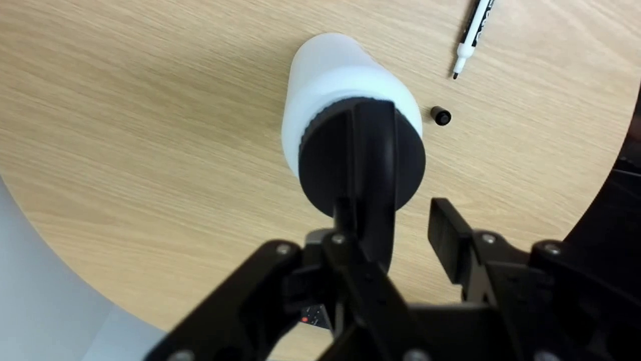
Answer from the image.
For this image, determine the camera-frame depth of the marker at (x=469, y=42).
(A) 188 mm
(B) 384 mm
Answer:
(B)
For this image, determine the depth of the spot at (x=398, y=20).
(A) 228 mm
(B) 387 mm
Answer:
(B)
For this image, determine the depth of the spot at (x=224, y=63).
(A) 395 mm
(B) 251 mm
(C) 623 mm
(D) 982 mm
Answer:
(A)
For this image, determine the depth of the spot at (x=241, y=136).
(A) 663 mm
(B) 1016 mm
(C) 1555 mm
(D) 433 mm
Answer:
(D)
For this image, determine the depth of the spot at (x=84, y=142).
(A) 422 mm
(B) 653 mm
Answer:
(A)
